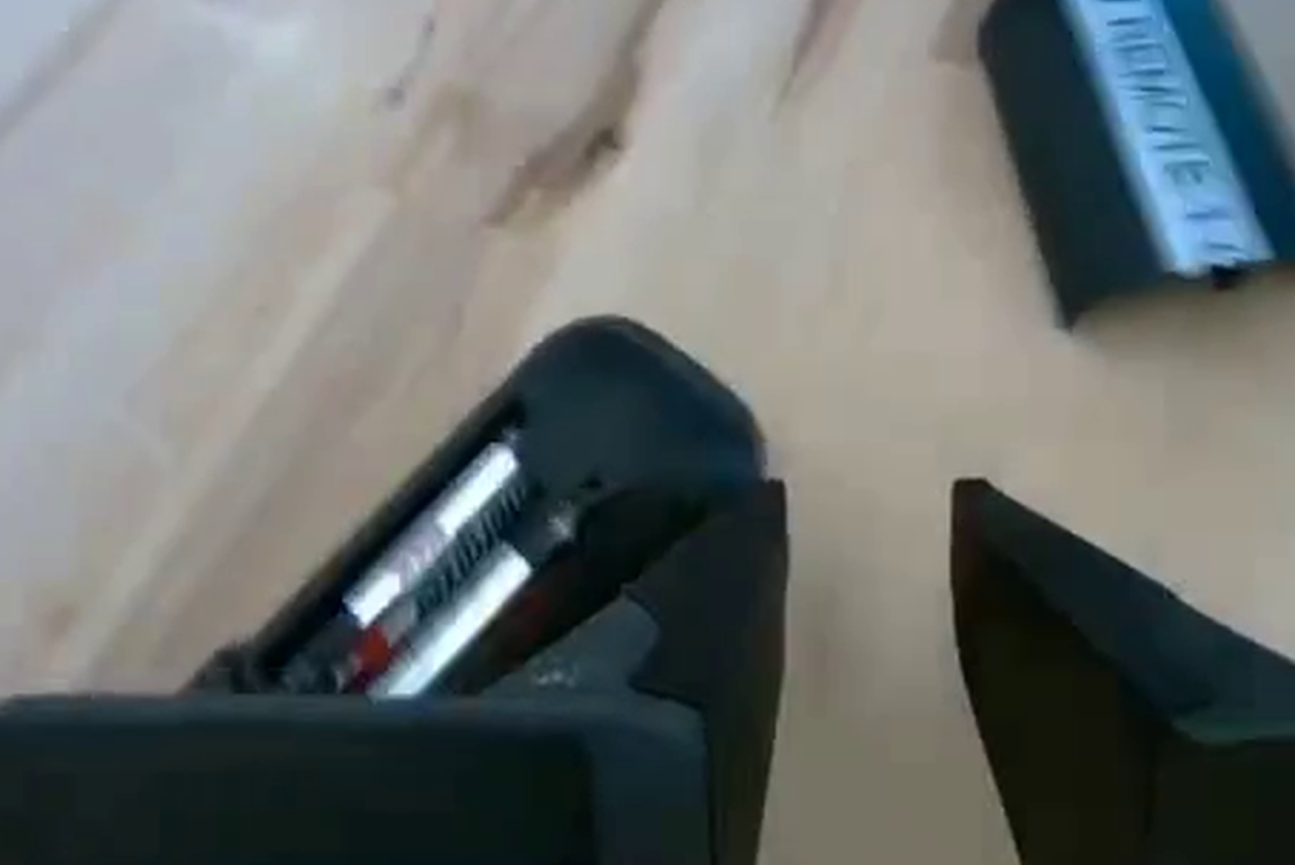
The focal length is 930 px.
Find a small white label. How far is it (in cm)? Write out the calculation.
Pixel: (1168, 135)
Endpoints: (1113, 135), (1202, 97)
Span in pixels = √((1202 - 1113)² + (135 - 97)²) = 97 px
True span ≈ 1.5 cm
Depth = focal length × true span / span in pixels = 930 × 1.5 / 97 = 14.4 cm
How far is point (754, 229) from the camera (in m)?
0.158
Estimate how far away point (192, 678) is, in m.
0.136
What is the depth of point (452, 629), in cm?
11.6
